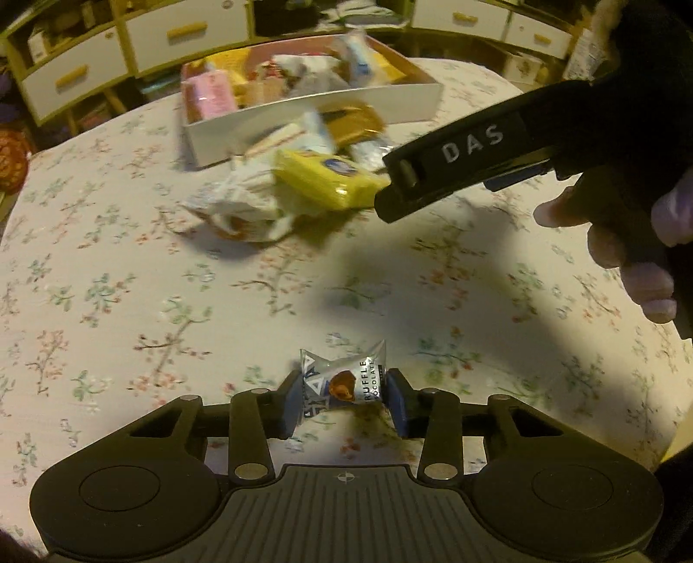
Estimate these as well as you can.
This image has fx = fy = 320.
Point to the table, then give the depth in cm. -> (131, 303), 19 cm
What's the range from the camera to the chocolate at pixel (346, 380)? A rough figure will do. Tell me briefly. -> Looking through the camera, the chocolate at pixel (346, 380) is about 14 cm away.
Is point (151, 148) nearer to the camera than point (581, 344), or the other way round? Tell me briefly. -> Comparing point (581, 344) and point (151, 148), the smaller distance from the camera belongs to point (581, 344).
